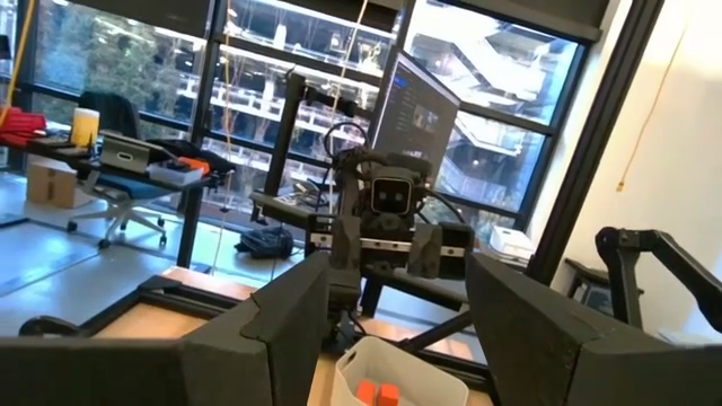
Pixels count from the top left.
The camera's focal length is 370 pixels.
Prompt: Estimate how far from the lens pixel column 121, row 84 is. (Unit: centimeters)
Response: Approx. 333.5 centimeters

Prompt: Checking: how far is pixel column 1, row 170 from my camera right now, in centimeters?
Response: Approx. 327.3 centimeters

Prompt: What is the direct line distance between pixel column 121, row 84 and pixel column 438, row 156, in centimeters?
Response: Approx. 333.9 centimeters

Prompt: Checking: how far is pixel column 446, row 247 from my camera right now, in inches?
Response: Approx. 16.4 inches

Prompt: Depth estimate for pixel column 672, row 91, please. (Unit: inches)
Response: Approx. 101.8 inches

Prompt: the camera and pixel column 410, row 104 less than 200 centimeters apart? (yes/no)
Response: Yes

